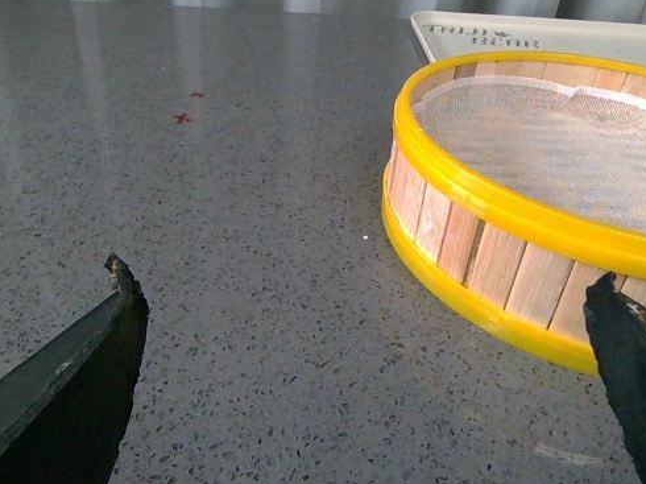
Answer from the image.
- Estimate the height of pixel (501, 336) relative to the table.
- 0 millimetres
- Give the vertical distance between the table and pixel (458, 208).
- 53 millimetres
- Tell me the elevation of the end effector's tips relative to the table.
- 105 millimetres
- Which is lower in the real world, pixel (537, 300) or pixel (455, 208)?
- Pixel (537, 300)
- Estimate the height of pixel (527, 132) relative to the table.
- 32 millimetres
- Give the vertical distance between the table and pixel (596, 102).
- 42 millimetres
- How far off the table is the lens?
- 177 millimetres
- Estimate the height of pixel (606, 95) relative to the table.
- 47 millimetres
